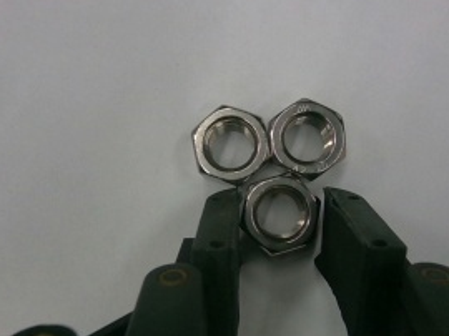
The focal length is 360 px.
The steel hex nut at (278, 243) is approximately 2 centimeters in width.
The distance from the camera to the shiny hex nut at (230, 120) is 11 centimeters.
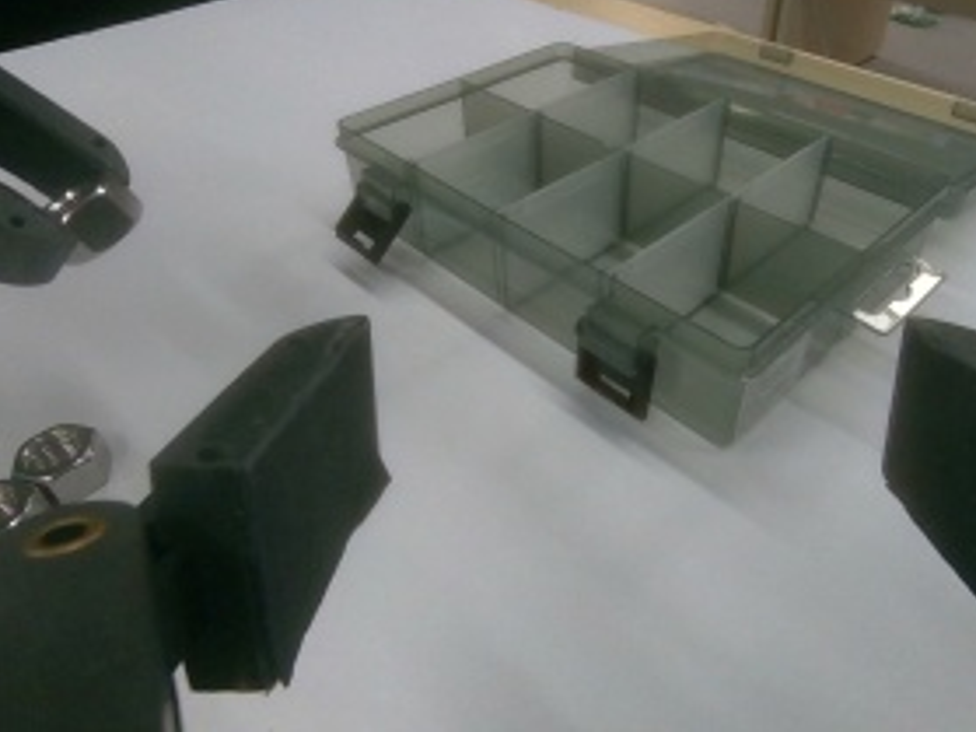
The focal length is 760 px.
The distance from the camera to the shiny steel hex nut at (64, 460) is 21 centimeters.
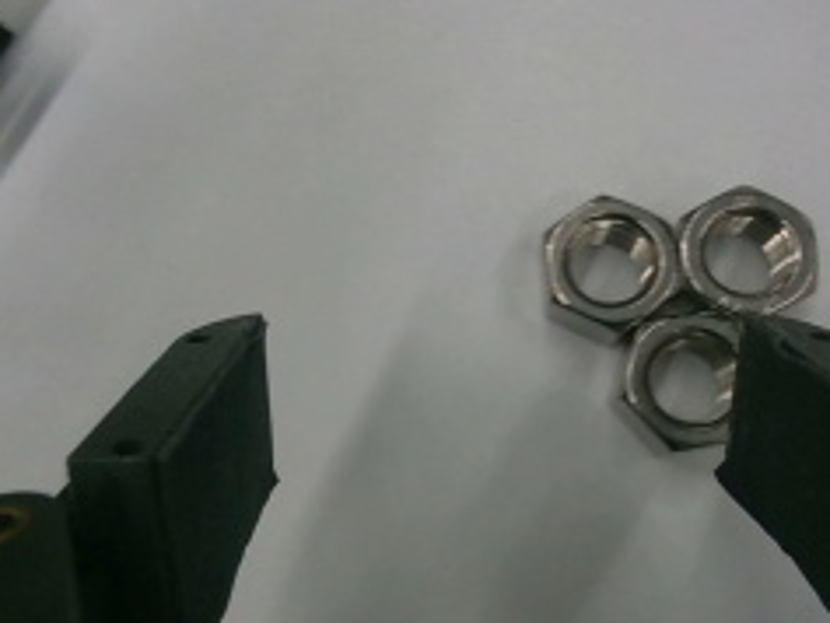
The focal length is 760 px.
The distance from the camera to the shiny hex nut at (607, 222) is 13 centimeters.
